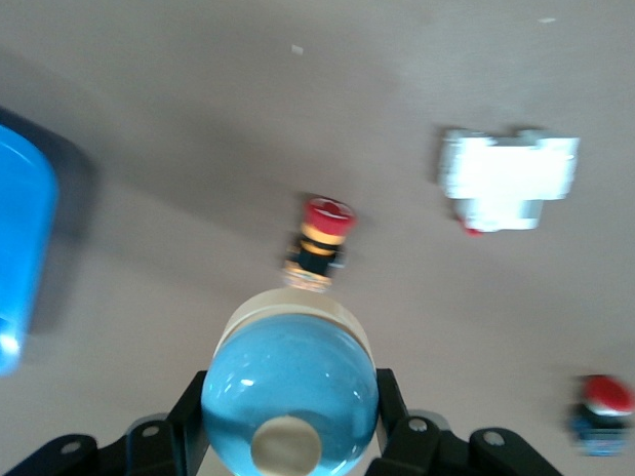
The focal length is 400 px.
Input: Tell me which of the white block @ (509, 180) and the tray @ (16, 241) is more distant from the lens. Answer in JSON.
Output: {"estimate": "tray"}
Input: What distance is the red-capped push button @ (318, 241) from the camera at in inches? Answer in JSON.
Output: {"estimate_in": 12.0}
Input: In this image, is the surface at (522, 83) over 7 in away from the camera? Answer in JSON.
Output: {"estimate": true}
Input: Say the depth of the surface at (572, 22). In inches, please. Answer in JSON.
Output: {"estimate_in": 10.1}
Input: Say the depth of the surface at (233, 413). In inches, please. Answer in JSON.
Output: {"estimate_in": 4.6}
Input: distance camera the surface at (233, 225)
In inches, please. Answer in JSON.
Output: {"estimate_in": 13.3}
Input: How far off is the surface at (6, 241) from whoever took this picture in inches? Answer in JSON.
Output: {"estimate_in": 14.1}
